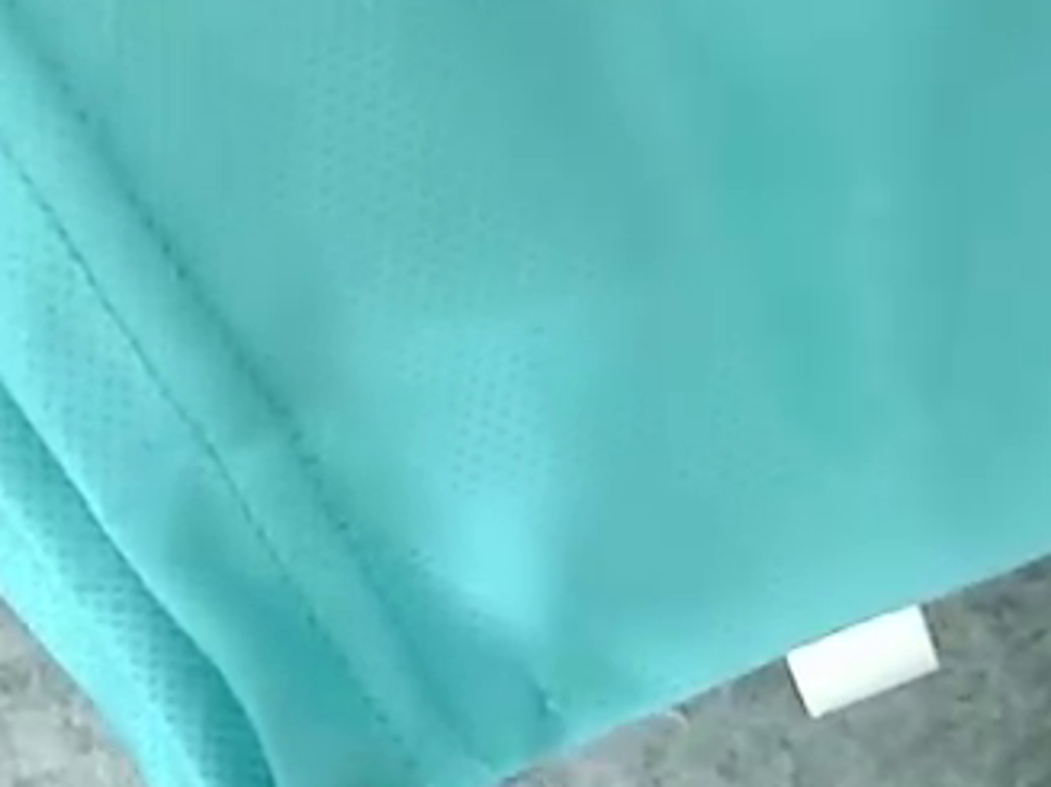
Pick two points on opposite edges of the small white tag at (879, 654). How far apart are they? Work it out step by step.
Real size ~ 1.4 cm
Opposite edges: (795, 688), (929, 635)
Size in pixels = sqrt((929 - 795)**2 + (688 - 635)**2) = 144 px
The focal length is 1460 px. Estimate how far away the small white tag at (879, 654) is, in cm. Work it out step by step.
Distance from the camera = focal length * real size / size in pixels = 1460 * 1.4 / 144 = 14.2 cm
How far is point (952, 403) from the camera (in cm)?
13.5
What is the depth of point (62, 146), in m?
0.120
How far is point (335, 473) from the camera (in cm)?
13.5
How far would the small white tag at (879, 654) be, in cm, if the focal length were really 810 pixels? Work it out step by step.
Distance from the camera = focal length * real size / size in pixels = 810 * 1.4 / 144 = 7.9 cm
